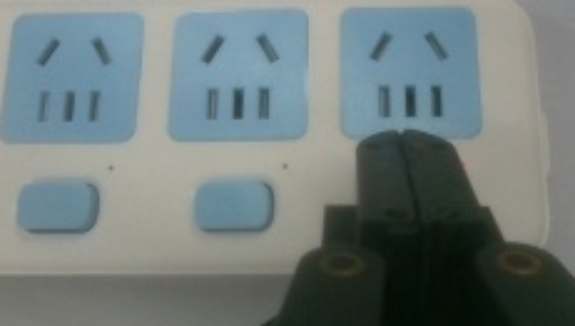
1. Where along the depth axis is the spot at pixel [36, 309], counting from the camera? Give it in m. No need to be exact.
0.16
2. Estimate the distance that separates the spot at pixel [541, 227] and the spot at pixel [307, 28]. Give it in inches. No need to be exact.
3
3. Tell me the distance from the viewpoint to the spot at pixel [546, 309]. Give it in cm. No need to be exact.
6
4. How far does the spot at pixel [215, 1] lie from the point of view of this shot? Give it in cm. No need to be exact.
14
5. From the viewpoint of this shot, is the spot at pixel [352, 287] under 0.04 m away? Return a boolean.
False
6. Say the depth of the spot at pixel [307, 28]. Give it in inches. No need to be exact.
5
